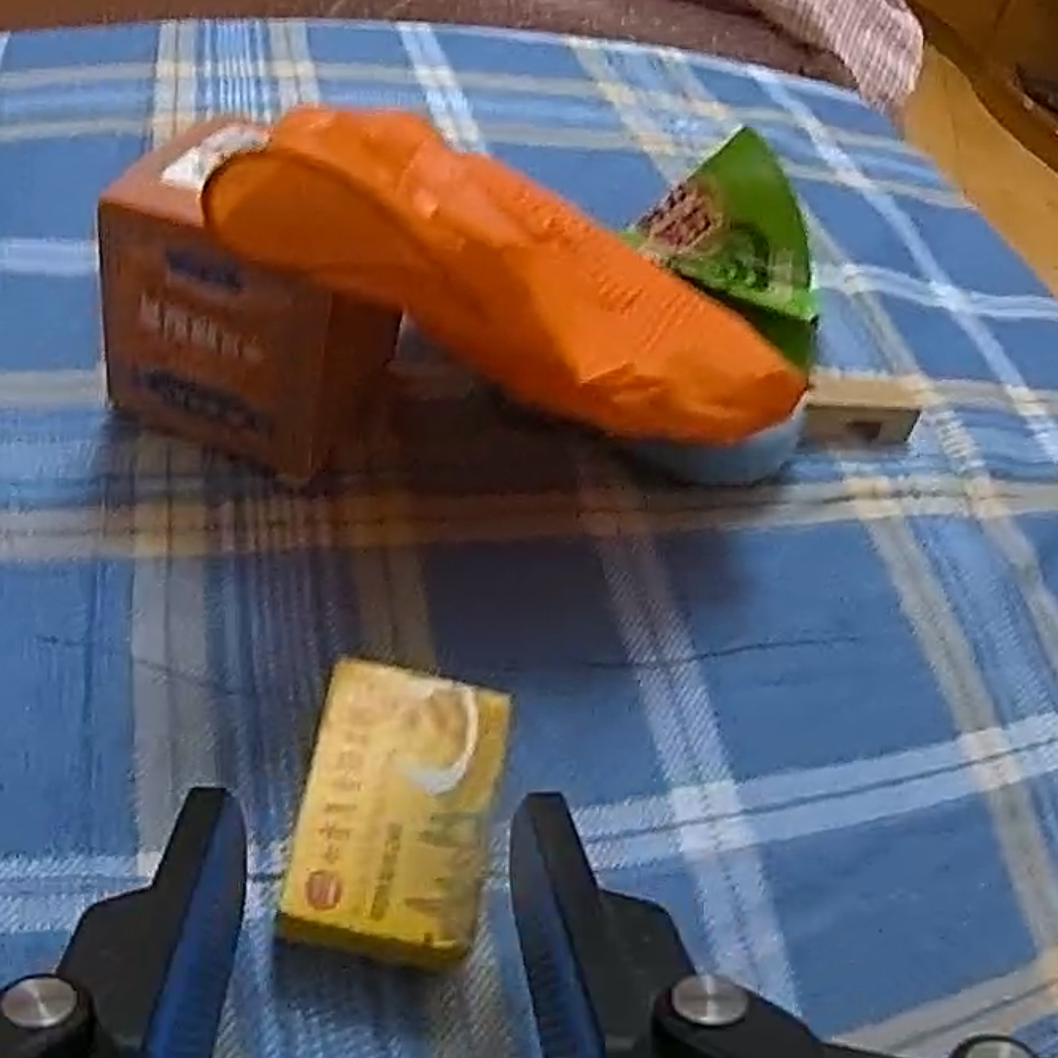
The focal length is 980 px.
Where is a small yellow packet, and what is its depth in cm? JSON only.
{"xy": [399, 837], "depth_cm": 12.6}
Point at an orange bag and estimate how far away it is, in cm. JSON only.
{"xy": [499, 281], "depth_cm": 13.2}
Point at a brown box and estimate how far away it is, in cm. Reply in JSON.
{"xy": [229, 345], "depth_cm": 16.1}
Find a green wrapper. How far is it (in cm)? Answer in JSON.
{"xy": [737, 234], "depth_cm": 24.5}
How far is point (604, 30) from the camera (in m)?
0.679
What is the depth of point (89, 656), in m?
0.155
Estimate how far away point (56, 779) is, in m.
0.141
